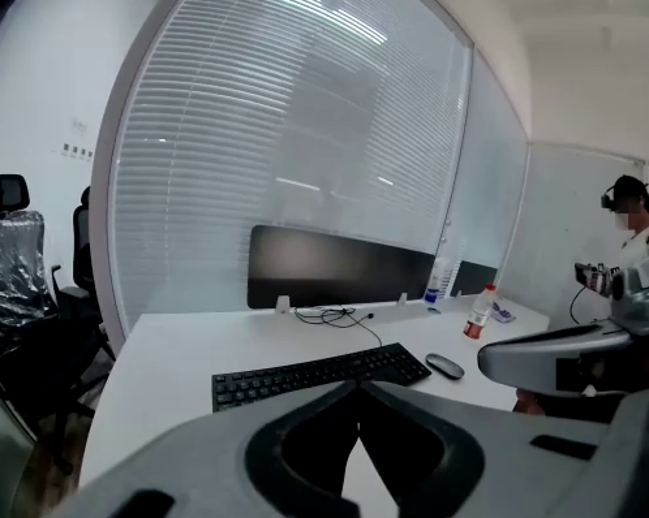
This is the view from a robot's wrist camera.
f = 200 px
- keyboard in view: Y
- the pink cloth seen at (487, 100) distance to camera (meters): no pink cloth in this image
